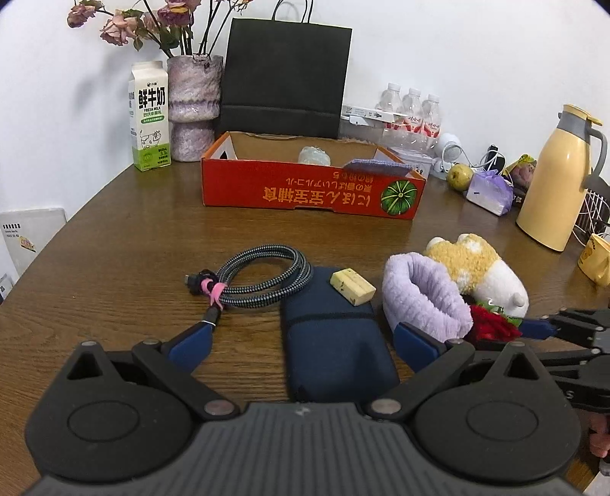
> Give me the depth of the spot at (258,158).
576 mm
> Need to know if the spot at (284,337) is further from the camera than the spot at (105,219). True or false?
false
> Tell me: the spot at (117,131) or the spot at (299,365), which is nearer the camera?
the spot at (299,365)
> The spot at (248,140): less than 1100 mm from camera? True or false?
true
